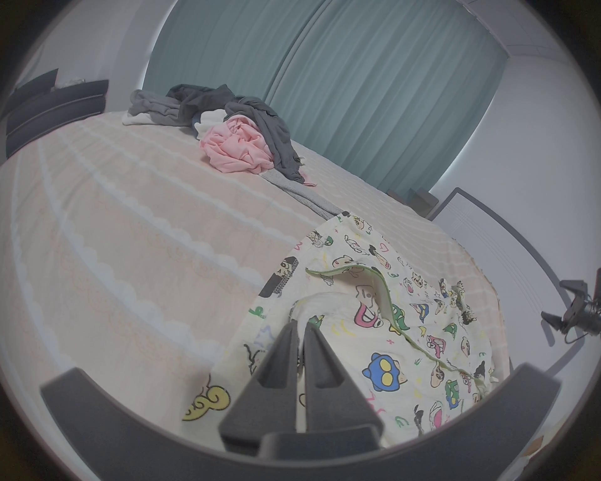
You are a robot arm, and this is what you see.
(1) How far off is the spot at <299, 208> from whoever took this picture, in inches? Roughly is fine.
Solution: 12
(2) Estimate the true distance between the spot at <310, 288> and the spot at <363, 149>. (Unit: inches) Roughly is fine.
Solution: 57
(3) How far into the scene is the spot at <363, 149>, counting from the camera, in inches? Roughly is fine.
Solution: 48
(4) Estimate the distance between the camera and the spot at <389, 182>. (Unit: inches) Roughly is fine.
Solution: 56
